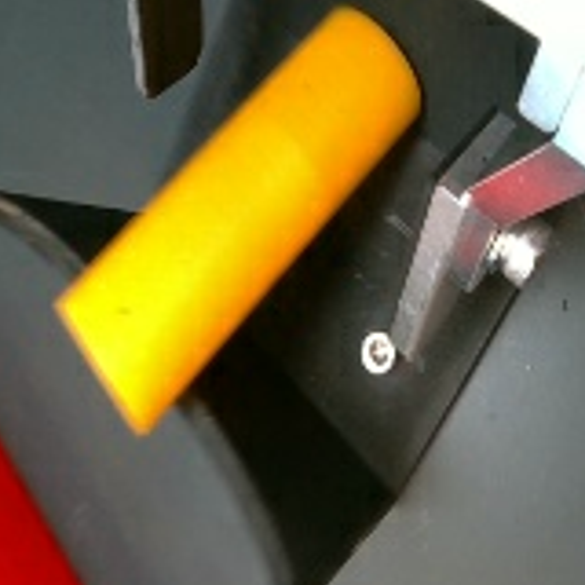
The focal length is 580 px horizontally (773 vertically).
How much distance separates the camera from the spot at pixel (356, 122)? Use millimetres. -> approx. 150 millimetres
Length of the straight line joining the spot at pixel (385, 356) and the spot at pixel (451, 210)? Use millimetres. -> approx. 68 millimetres
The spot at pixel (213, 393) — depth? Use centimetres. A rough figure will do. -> approx. 15 centimetres
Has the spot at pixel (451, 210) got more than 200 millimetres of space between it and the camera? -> no
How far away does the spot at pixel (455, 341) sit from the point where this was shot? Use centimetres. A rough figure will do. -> approx. 17 centimetres
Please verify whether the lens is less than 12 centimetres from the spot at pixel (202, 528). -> no
